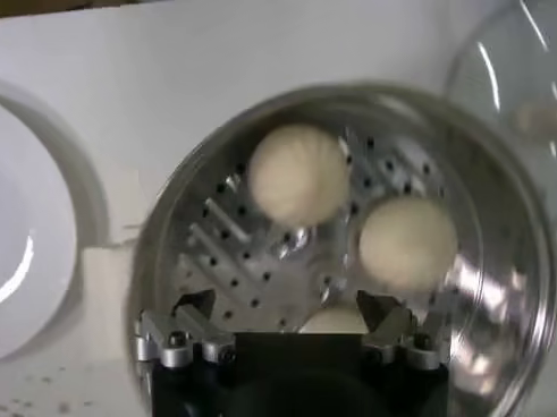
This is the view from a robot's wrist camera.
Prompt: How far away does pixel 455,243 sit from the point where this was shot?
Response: Along the camera's viewing axis, pixel 455,243 is 0.288 m out.

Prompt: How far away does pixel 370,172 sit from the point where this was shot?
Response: Along the camera's viewing axis, pixel 370,172 is 0.310 m out.

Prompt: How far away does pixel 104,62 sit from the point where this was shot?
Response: Along the camera's viewing axis, pixel 104,62 is 0.411 m out.

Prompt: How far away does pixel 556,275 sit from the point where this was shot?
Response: Along the camera's viewing axis, pixel 556,275 is 0.273 m out.

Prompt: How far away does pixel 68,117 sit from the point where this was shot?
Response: Along the camera's viewing axis, pixel 68,117 is 0.412 m out.

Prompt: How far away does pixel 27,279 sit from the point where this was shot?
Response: Along the camera's viewing axis, pixel 27,279 is 0.420 m out.

